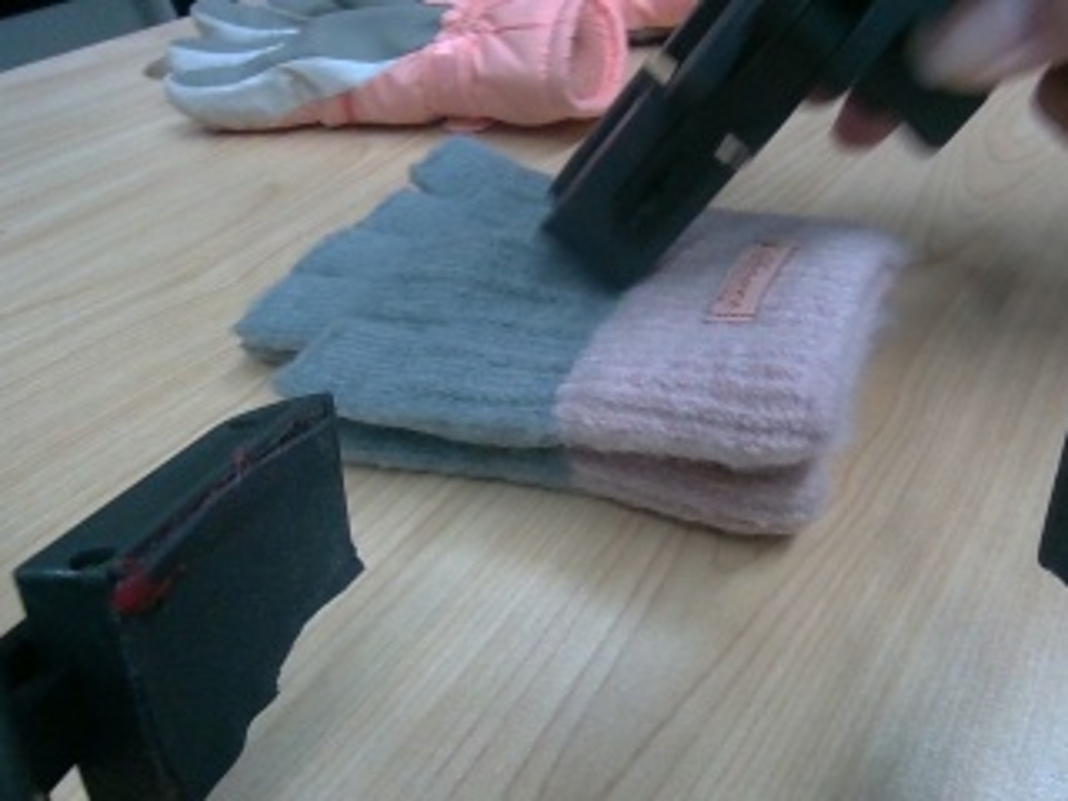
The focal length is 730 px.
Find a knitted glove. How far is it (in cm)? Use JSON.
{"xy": [398, 61], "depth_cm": 28.3}
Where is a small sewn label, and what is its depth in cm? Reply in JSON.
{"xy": [749, 282], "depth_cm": 15.5}
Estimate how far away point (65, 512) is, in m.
0.16
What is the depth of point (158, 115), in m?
0.33
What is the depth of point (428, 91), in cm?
28.3
